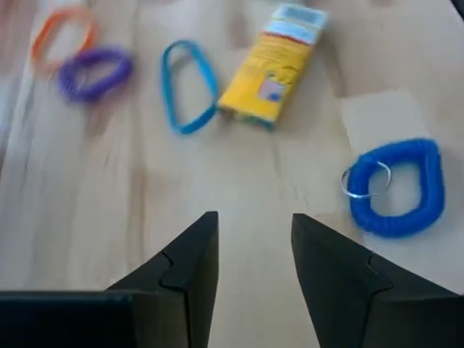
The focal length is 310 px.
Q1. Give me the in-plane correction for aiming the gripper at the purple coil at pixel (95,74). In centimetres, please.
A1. Slide 10.5 cm to the left and 4.7 cm up.

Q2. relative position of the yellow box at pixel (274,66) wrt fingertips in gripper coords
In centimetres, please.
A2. 1.9 cm to the right, 5.3 cm up and 10.6 cm forward in the hand's frame.

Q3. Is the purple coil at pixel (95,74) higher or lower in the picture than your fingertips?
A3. In the picture, the purple coil at pixel (95,74) appears higher than the fingertips.

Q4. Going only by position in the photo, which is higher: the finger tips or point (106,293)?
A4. In the photo, the finger tips appear higher than point (106,293).

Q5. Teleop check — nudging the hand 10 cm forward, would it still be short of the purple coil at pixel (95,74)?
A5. Yep.

